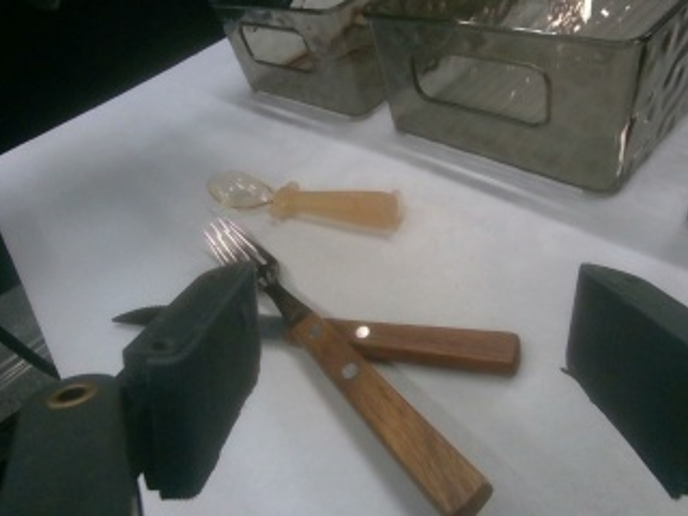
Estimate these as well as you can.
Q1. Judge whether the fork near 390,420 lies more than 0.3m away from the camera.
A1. no

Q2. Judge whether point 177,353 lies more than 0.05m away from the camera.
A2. yes

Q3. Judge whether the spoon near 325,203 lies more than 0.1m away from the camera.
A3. yes

